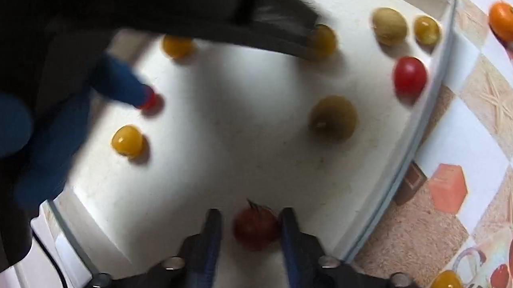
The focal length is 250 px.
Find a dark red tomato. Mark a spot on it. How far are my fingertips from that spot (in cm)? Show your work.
Where the fingertips would meet: pixel (251, 222), depth ≈ 12.9 cm
Dark red tomato: pixel (255, 227), depth ≈ 10.9 cm
Ahead = object depth − fingertip depth = 10.9 − 12.9 = -2.0 cm
Right of the fingertips ≈ 0.2 cm
Down from the fingertips ≈ -0.3 cm
Total distance = √(ahead² + right² + down²) = √((-2.0)² + 0.2² + (-0.3)²) = 2.0 cm
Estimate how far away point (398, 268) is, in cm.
11.1
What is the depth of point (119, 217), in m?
0.153
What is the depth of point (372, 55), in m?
0.136
